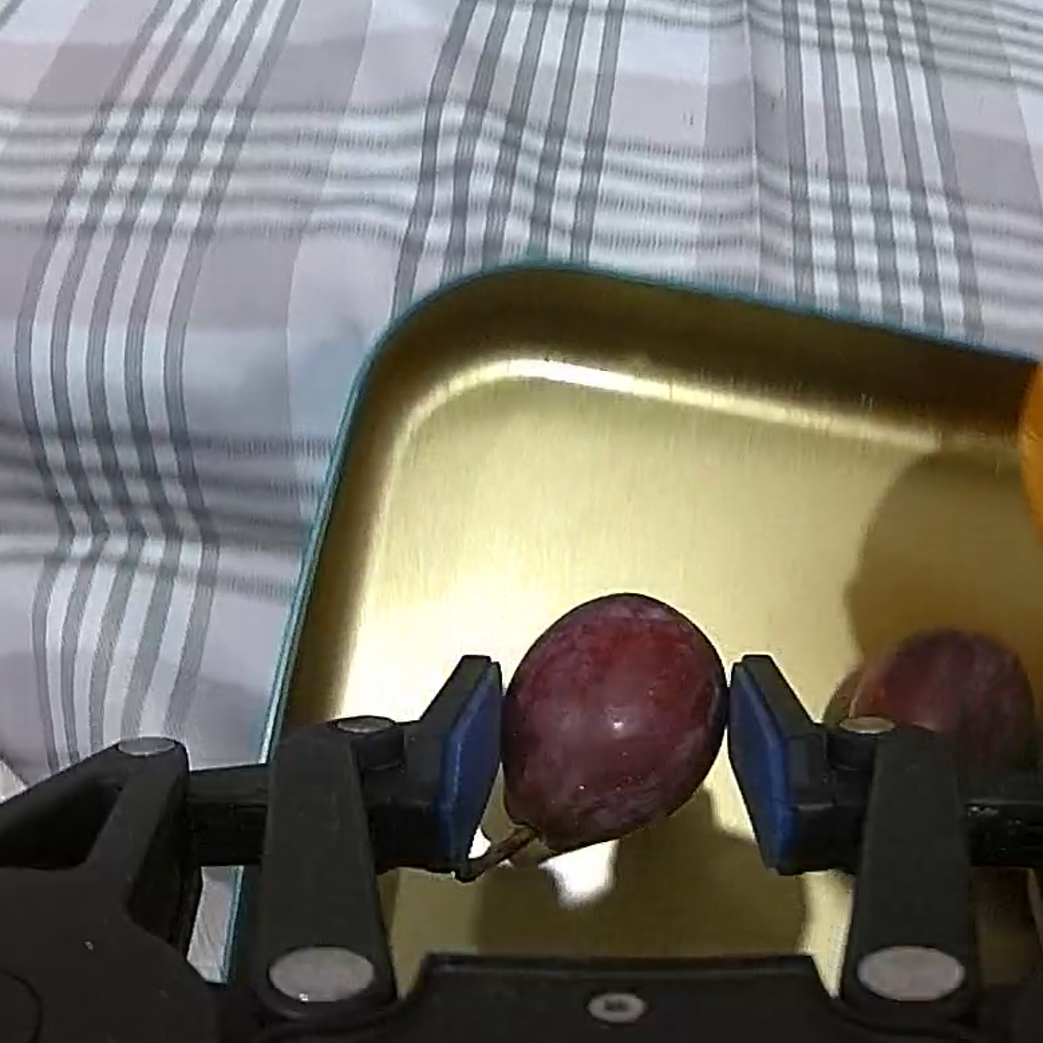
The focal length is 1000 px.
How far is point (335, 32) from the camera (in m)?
0.261
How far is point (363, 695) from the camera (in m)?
0.188
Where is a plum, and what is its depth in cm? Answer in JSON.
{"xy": [615, 716], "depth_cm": 13.7}
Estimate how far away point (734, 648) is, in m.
0.206
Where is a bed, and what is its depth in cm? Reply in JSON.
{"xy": [481, 44], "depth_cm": 26.0}
